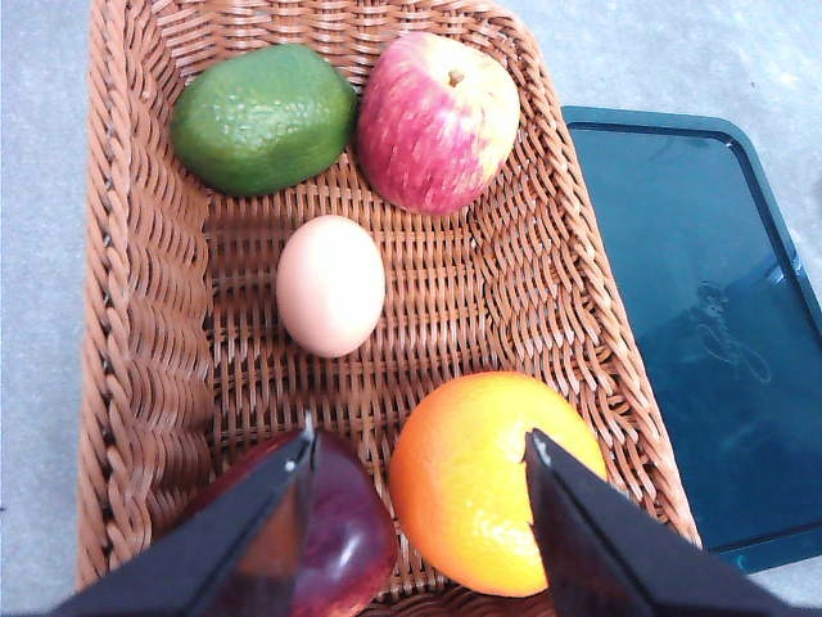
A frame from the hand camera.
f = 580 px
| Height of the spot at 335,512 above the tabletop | 0.070 m |
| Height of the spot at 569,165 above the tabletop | 0.063 m |
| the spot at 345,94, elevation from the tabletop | 0.055 m |
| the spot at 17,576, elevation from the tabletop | 0.000 m |
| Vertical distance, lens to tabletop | 0.252 m |
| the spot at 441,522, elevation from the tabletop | 0.060 m |
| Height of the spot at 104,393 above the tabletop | 0.065 m |
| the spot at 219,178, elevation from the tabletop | 0.039 m |
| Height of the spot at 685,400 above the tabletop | 0.000 m |
